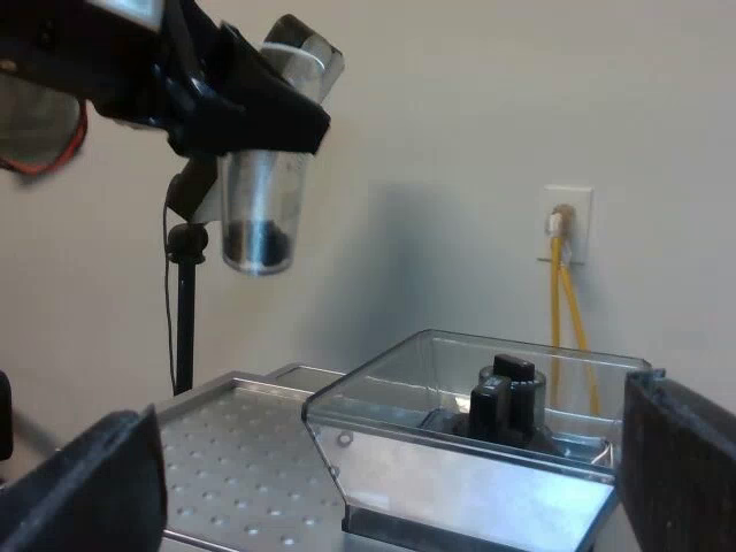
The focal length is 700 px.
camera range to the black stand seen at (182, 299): 1.05 meters.
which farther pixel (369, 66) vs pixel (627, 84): Pixel (369, 66).
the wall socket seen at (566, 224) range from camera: 1.11 meters.
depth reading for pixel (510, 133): 1.14 meters.
